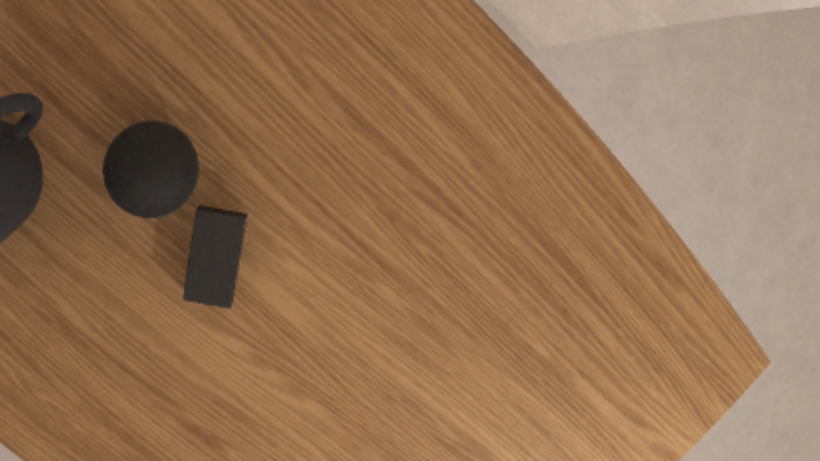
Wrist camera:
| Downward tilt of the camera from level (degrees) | 76° |
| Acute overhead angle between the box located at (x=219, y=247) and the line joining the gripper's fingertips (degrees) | 77° |
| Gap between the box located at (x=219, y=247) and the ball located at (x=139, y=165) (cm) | 0.9 cm |
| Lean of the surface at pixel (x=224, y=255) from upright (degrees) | 90° |
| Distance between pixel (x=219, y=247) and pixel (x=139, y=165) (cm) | 7.7 cm |
